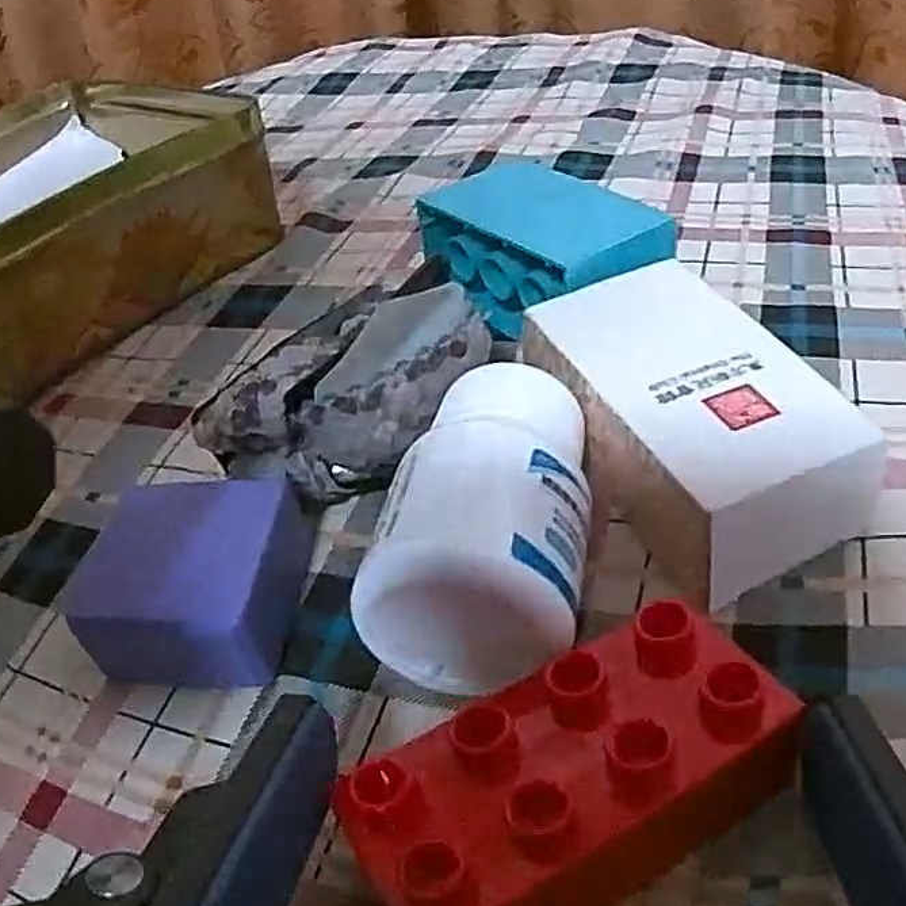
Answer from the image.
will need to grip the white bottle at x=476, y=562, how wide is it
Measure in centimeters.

Somewhere near 3.3 cm.

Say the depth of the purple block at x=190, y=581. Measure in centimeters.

I'd say 13.8 cm.

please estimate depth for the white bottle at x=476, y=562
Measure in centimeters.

The camera is 11.8 cm from the white bottle at x=476, y=562.

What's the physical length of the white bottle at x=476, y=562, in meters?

About 0.061 m, I think.

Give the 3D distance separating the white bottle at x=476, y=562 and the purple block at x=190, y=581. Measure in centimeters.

It's about 5.8 cm.

